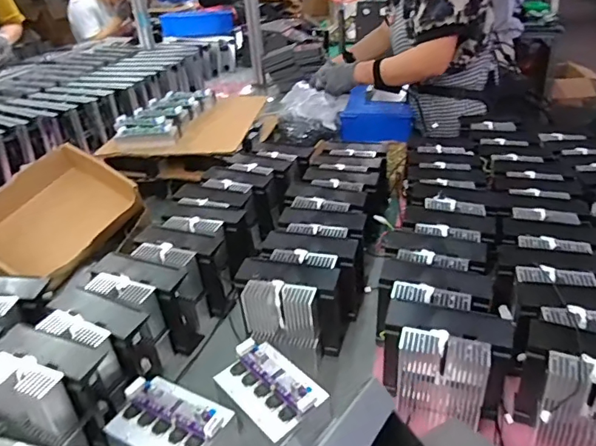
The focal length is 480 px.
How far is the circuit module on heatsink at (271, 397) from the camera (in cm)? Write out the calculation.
Endpoints: (236, 346), (305, 415)
True size ≈ 11.5 cm
Size in pixels = √((305 − 236)² + (415 − 346)²) = 98 px
Distance from the camera = focal length × true size ÷ size in pixels = 480 × 11.5 ÷ 98 = 56.3 cm
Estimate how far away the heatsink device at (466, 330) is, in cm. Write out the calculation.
Endpoints: (384, 340), (511, 366)
True size ≈ 14.8 cm
Size in pixels = √((511 − 384)² + (366 − 340)²) = 130 px
Distance from the camera = focal length × true size ÷ size in pixels = 480 × 14.8 ÷ 130 = 54.6 cm
